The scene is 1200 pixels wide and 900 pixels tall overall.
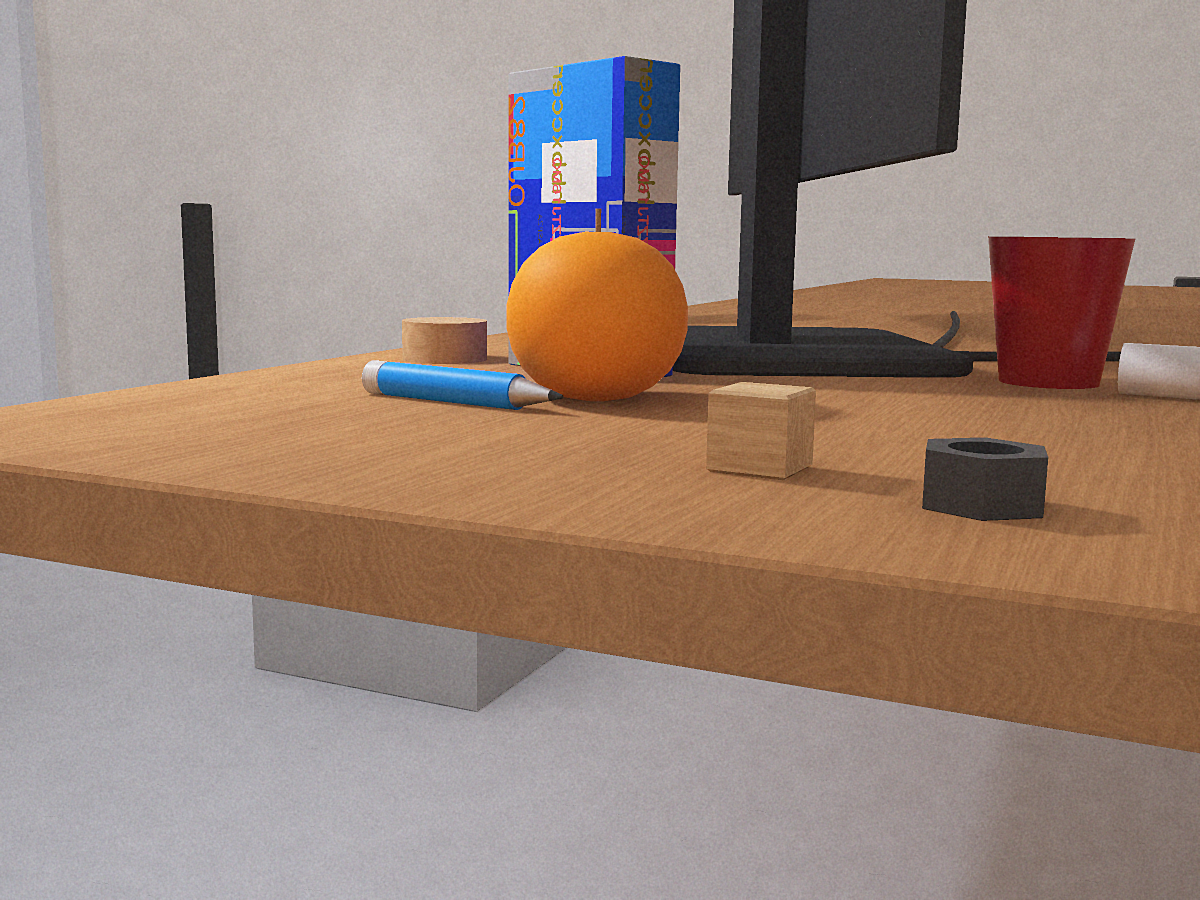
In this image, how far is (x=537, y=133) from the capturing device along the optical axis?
640 mm

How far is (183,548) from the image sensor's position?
35.4 cm

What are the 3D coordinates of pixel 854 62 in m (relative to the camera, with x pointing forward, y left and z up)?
(0.579, -0.123, 0.187)

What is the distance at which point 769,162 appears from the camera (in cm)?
70.5

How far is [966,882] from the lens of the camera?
1335 millimetres

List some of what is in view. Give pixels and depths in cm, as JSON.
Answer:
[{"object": "cube", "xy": [760, 430], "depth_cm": 37.3}, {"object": "marker", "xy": [454, 385], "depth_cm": 51.8}]

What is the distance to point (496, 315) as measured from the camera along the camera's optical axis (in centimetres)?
330.8

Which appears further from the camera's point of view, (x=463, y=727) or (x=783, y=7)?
(x=463, y=727)

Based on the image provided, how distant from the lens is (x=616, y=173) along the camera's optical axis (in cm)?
59.7

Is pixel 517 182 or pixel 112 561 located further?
pixel 517 182

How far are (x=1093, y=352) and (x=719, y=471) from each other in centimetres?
31.2

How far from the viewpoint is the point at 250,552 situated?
1.128 feet

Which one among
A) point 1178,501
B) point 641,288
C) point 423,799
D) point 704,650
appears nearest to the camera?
point 704,650

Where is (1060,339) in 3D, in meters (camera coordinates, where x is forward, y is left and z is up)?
(0.601, -0.231, 0.055)

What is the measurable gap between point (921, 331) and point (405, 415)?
0.583 m

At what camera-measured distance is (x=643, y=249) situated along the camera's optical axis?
516 mm

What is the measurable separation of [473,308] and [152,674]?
1613 mm

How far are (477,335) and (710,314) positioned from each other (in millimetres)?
473
